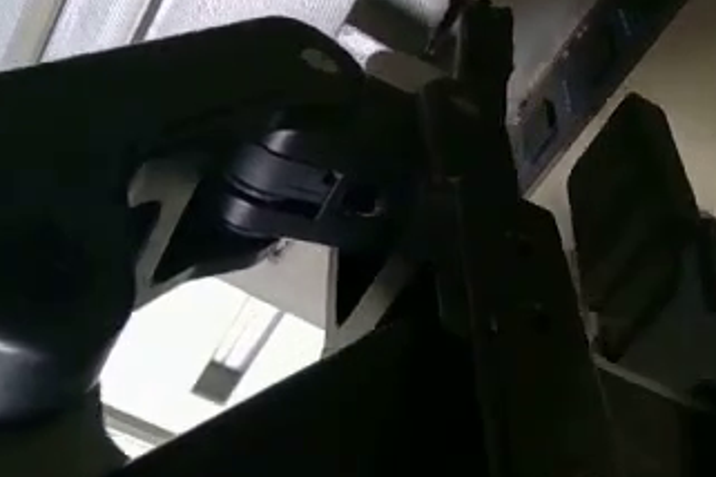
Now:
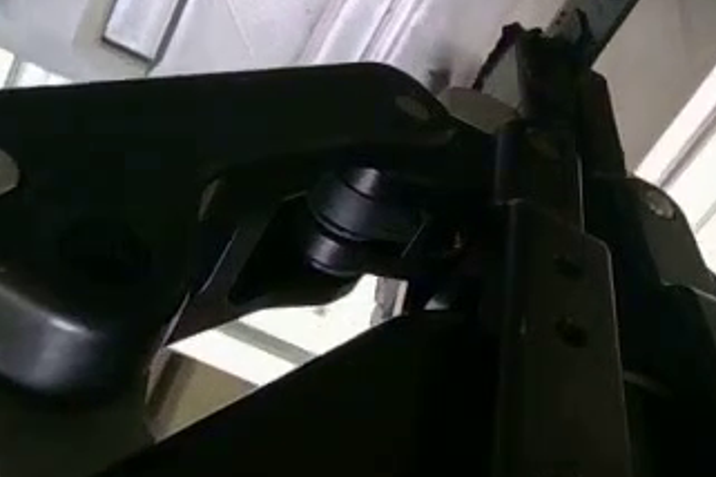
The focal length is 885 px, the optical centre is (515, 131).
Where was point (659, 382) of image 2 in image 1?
on the gripper
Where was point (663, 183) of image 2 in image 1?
hidden
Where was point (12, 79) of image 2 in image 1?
out of view
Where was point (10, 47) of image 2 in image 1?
out of view
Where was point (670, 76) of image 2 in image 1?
out of view
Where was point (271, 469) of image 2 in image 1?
on the gripper
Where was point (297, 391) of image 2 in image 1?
on the gripper
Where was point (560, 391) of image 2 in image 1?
on the gripper
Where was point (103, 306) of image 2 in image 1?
on the gripper
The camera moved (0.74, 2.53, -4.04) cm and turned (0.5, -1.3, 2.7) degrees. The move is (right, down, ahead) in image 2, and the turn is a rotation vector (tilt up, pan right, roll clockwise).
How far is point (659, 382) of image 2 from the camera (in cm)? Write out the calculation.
Match in image 1: it moves with the camera, so can't triangulate
Estimated depth ≈ 9.2 cm
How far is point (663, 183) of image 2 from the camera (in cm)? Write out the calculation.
Match in image 1: hidden, so can't triangulate
Estimated depth ≈ 24.2 cm
